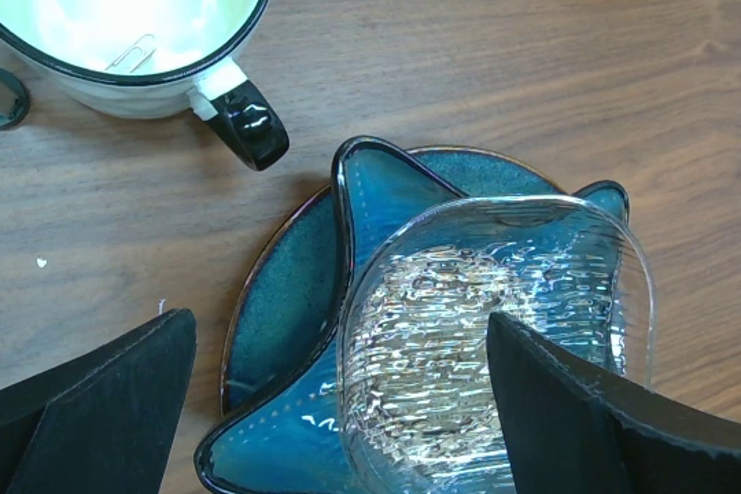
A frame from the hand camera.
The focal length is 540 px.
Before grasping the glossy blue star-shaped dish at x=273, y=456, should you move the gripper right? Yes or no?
No.
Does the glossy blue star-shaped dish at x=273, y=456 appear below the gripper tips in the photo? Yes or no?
Yes.
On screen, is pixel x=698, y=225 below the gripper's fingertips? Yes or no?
No.
